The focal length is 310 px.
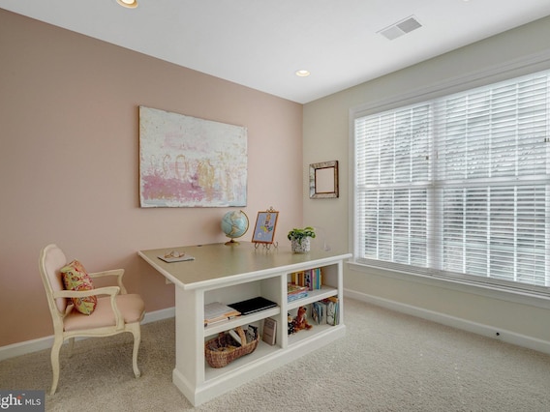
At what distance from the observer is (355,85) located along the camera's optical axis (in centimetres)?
368

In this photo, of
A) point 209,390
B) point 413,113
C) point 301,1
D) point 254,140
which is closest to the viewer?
point 209,390

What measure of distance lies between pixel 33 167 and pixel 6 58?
824 millimetres

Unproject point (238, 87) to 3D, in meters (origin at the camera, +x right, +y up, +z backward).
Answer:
(-0.43, 1.42, -3.69)

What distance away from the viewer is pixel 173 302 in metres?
3.21

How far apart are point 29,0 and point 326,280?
123 inches

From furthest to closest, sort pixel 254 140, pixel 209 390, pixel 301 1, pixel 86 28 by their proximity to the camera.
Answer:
pixel 254 140, pixel 86 28, pixel 301 1, pixel 209 390

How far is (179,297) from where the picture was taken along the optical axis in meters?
1.97

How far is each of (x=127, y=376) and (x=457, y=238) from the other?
2.91m

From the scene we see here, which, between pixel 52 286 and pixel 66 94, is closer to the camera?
pixel 52 286

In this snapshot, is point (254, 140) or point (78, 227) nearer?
point (78, 227)

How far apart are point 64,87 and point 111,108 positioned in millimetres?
363

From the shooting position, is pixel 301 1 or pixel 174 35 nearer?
pixel 301 1

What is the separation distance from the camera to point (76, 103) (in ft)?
8.75

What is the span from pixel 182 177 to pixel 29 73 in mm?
1416

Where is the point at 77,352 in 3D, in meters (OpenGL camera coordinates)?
(-1.51, -1.13, -2.43)

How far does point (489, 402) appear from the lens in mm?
1744

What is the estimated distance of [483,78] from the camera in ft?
8.53

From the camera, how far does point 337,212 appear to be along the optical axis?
3.93 m

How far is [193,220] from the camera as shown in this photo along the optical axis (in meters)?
3.33

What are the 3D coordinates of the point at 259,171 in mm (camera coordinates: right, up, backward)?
(-198, 437, -3908)

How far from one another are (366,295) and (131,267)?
2544mm

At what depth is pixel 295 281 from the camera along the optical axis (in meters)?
2.70
